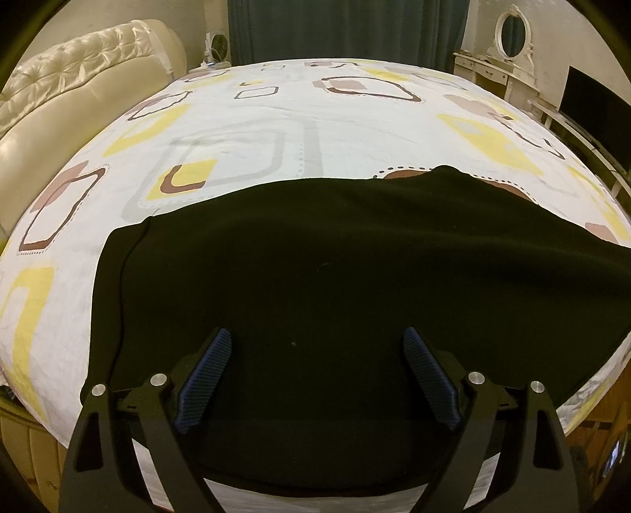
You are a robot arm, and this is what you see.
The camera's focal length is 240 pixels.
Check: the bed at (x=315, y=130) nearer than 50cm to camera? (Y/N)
Y
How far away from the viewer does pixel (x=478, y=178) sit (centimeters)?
23.8cm
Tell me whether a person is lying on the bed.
No, nobody is lying there.
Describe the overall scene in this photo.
A bedroom is seen from a gripper's camera, with a dark piece of fabric spread over a bed. The bedding is white with yellow, brown and grey rounded shapes, and the bed has a cream tufted headboard. Dark curtains, a white vanity with an oval mirror and a black screen are in the background.
